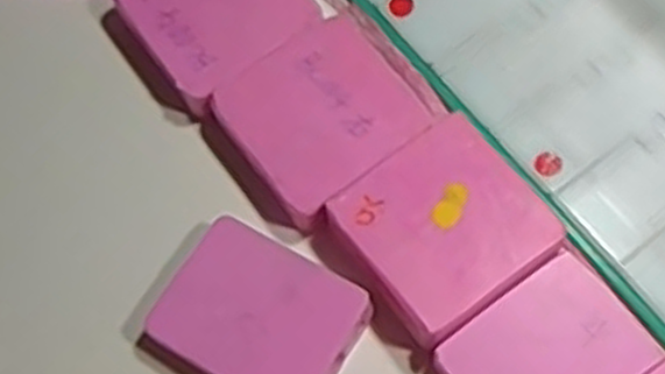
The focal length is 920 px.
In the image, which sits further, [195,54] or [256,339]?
[195,54]

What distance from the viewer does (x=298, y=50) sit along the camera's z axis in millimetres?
380

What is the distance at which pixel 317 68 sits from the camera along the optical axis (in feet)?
1.235

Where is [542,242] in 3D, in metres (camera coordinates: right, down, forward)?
(0.078, 0.021, 0.338)

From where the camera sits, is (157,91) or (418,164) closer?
(418,164)

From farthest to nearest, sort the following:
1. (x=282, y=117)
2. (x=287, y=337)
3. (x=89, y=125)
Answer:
(x=89, y=125) > (x=282, y=117) > (x=287, y=337)

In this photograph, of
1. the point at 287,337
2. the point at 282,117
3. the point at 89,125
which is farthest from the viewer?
the point at 89,125

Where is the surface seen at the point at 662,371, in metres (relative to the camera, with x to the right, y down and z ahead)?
(0.119, 0.067, 0.325)

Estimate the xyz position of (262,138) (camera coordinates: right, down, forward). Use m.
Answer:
(-0.028, -0.019, 0.369)

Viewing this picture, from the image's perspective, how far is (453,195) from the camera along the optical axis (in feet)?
1.140

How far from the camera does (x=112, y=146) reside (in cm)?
45.7

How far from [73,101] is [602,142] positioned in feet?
0.805

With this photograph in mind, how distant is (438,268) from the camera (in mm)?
335

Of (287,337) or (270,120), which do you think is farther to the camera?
(270,120)

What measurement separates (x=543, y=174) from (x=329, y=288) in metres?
0.100

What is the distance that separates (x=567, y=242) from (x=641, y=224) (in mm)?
38

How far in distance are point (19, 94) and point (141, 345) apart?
0.489ft

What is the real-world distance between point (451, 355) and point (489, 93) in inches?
4.53

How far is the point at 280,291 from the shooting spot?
342 mm

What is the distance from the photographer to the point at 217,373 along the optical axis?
34.0 centimetres

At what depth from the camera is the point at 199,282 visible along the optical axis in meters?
0.348

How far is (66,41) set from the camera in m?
0.432

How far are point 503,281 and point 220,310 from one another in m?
0.105
